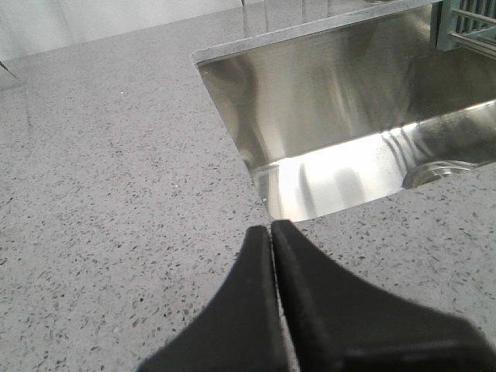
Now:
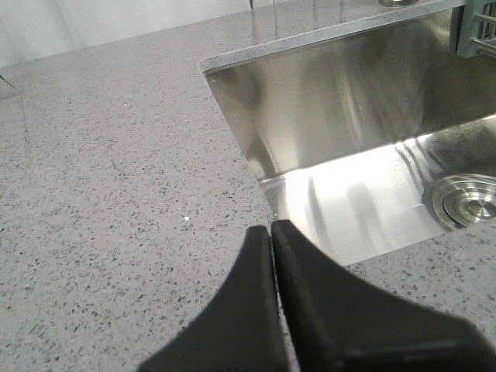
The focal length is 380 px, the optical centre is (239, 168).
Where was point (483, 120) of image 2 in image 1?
[465, 110]
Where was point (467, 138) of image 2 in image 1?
[449, 127]
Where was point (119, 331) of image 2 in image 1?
[116, 273]
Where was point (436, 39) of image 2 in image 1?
[419, 32]
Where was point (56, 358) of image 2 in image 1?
[62, 295]
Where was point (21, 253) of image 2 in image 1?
[29, 216]
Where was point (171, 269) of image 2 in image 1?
[161, 226]
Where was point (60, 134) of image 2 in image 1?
[61, 119]
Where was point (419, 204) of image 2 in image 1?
[401, 188]
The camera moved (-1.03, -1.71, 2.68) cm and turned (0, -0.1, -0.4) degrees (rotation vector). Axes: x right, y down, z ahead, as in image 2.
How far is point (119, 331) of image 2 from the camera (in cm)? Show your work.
In image 1: (116, 273)
Lens distortion: small
With the camera's turn undone = (116, 273) rotated by (0, 0.1, 0.4) degrees = (116, 272)
Parallax in y = 272 − 331 = -59 px
Pixels from centre = 272 − 168 = 104 px
Depth = (focal length × move down − pixels from centre × move ahead) ÷ parallax = (380 × (-1.71) − 104 × 2.68) ÷ (-59) = (-649.8 − 278.72) ÷ (-59) = -928.52 ÷ (-59) = 15.7 cm
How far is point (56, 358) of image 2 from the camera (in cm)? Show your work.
In image 1: (62, 295)
Lens distortion: small
With the camera's turn undone = (62, 295) rotated by (0, 0.1, 0.4) degrees = (62, 294)
Parallax in y = 294 − 358 = -64 px
Pixels from centre = 294 − 168 = 126 px
Depth = (focal length × move down − pixels from centre × move ahead) ÷ parallax = (380 × (-1.71) − 126 × 2.68) ÷ (-64) = (-649.8 − 337.68) ÷ (-64) = -987.48 ÷ (-64) = 15.4 cm
